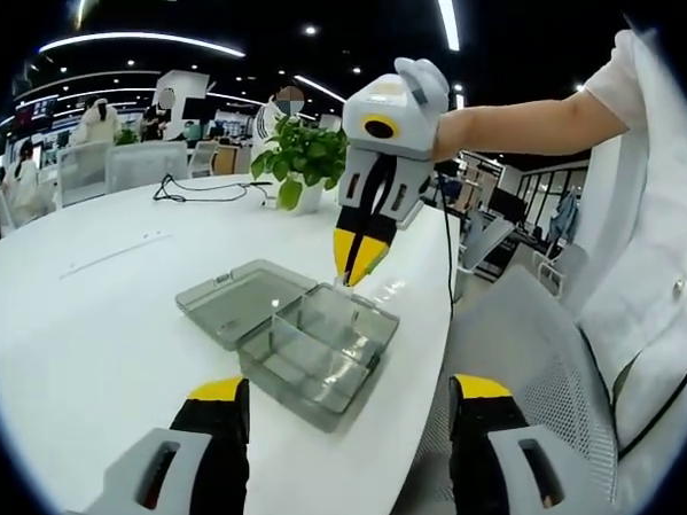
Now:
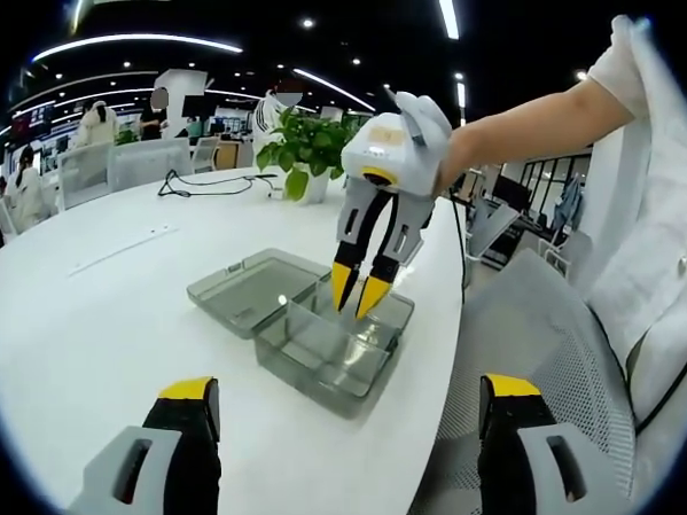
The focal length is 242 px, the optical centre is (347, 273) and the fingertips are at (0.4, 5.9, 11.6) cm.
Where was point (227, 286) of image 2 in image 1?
[215, 296]
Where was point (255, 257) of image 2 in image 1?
[244, 268]
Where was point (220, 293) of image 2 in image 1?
[208, 303]
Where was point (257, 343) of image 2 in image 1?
[240, 355]
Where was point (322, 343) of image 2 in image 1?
[305, 357]
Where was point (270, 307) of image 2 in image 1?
[255, 320]
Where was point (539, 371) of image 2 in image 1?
[524, 389]
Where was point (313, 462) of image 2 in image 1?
[292, 473]
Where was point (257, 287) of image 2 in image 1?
[244, 298]
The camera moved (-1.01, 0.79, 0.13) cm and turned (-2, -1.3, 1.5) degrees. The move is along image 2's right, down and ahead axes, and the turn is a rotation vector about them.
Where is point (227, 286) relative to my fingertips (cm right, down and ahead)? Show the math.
Same point in image 1: (215, 296)
Lens distortion: too large to triangulate
Depth ≈ 27.2 cm
Right of the camera ≈ -14.7 cm
Down from the camera ≈ 1.5 cm
From the fingertips = (right, down, depth) - fingertips = (-14.7, 1.5, 27.2) - (0.4, 5.9, 11.6) = (-15.1, -4.4, 15.6) cm
Between the fingers? no
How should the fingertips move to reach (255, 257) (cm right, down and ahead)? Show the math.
Same point in image 1: (244, 268)
Lens distortion: small
Corrected for the turn = (244, 268) rotated by (2, 1.3, -1.5) degrees = (250, 262)
Shift in x = 250 - 255 = -5 px, too small to triangulate
Depth ≈ 33.2 cm
Right of the camera ≈ -13.3 cm
Down from the camera ≈ -2.3 cm
From the fingertips = (right, down, depth) - fingertips = (-13.3, -2.3, 33.2) - (0.4, 5.9, 11.6) = (-13.7, -8.2, 21.6) cm
Between the fingers? no
